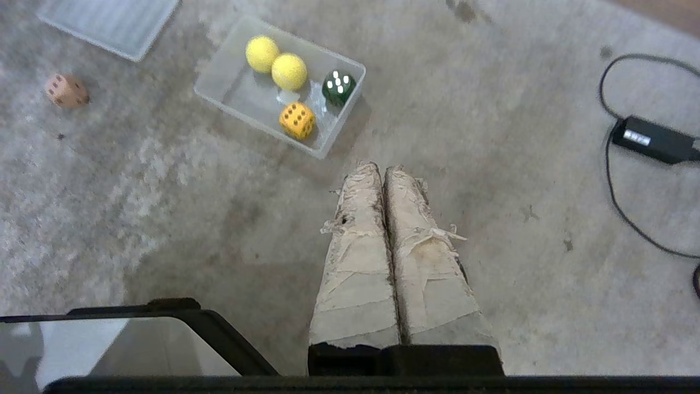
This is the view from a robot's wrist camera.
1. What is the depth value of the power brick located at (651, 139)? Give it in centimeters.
62.0 centimeters
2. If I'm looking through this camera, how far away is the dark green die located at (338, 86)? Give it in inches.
25.2 inches
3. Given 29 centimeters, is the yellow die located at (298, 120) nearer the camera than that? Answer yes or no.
no
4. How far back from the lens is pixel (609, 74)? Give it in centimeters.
67.8 centimeters
